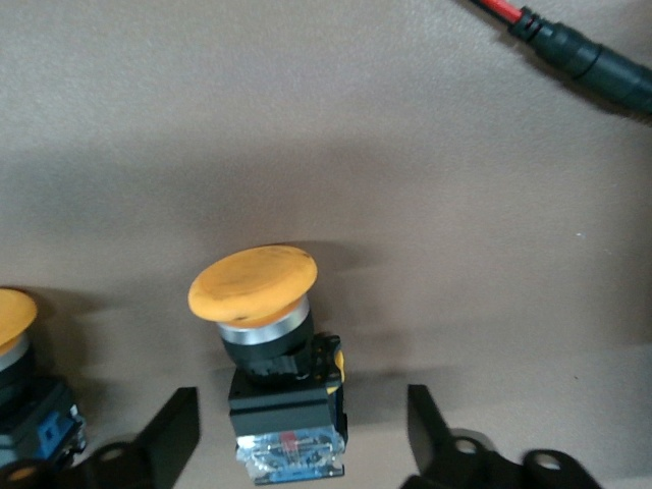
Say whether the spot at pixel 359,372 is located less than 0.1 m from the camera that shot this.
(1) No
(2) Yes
1
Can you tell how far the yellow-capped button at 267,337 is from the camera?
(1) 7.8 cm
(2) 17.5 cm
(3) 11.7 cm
3
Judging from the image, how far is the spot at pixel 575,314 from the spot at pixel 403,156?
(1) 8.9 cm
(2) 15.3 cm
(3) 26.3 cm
1
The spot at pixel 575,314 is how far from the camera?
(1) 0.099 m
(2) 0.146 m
2
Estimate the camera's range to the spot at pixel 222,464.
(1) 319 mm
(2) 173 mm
2
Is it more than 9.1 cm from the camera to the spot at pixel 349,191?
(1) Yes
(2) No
1
